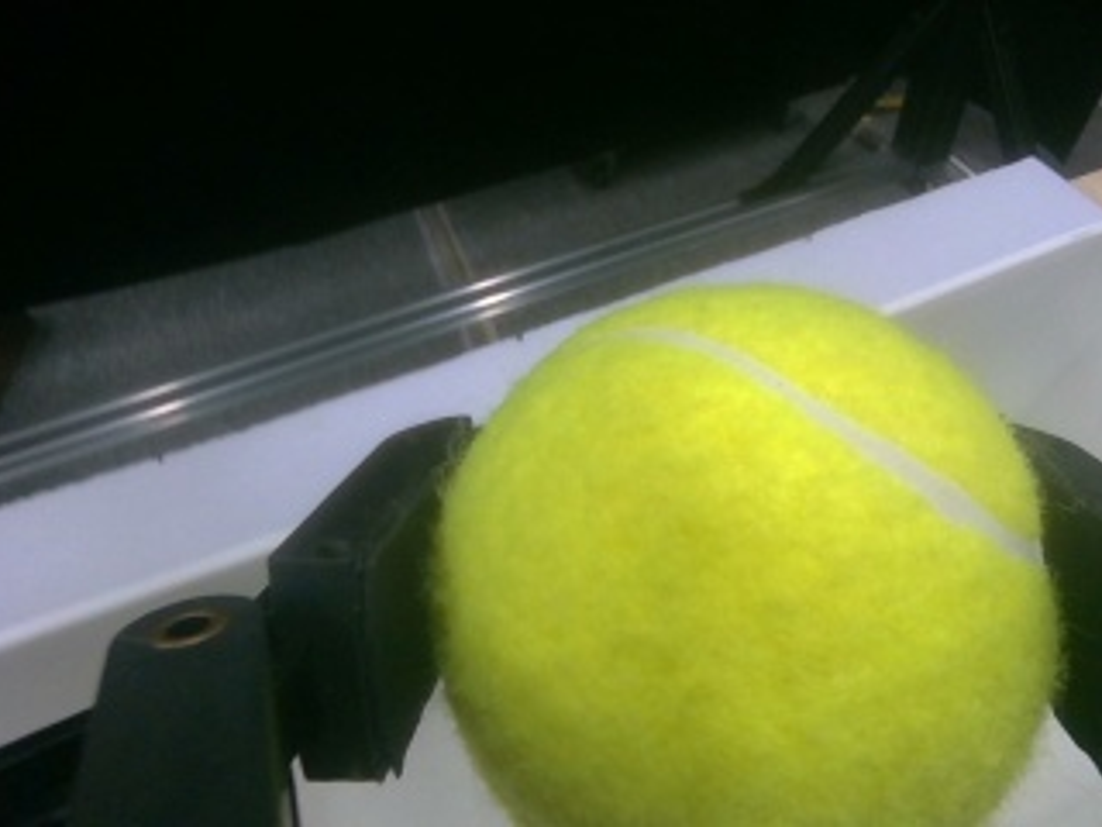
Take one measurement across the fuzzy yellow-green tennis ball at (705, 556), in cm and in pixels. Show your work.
True size ≈ 5.8 cm
Edge pixels: (442, 556), (1038, 556)
Apparent size = 1038 − 442 = 596 px
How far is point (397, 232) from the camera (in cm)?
128.6
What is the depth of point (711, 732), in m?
0.06
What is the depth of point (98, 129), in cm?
87.0
